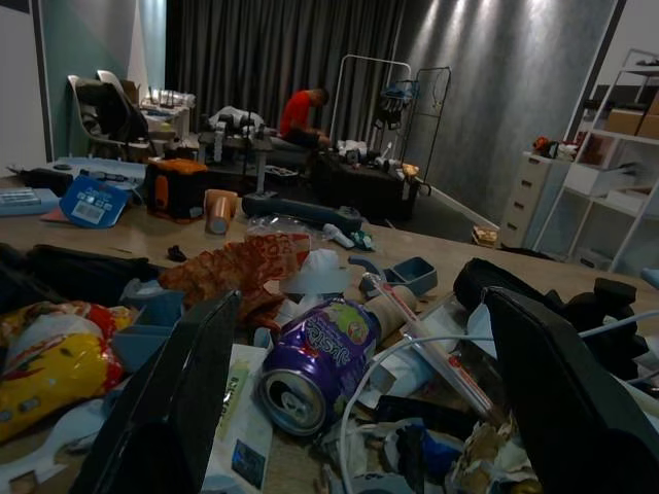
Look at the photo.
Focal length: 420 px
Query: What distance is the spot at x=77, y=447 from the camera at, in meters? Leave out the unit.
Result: 0.261
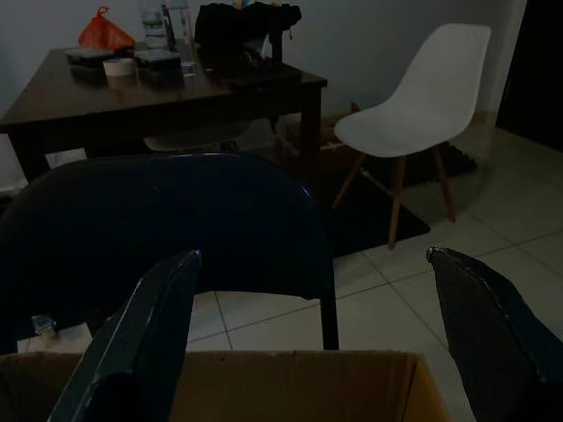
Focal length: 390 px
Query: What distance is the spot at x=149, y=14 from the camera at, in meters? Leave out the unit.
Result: 1.436
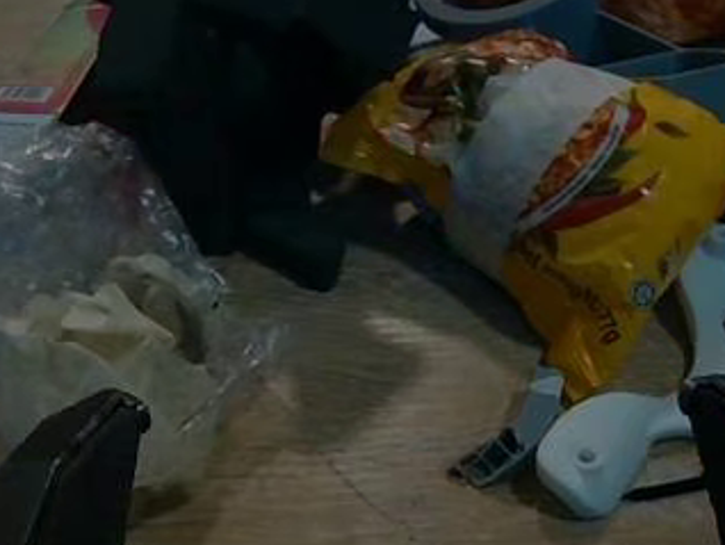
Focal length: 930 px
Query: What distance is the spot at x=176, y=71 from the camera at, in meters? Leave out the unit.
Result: 0.226
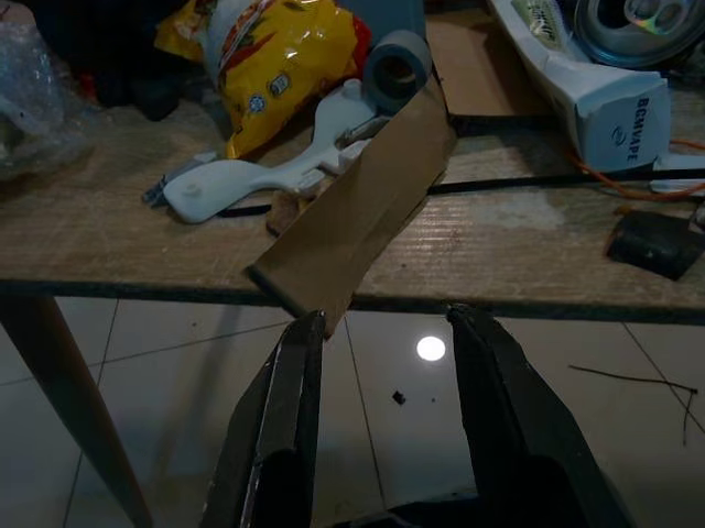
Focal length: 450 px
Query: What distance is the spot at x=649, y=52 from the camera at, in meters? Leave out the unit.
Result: 0.204
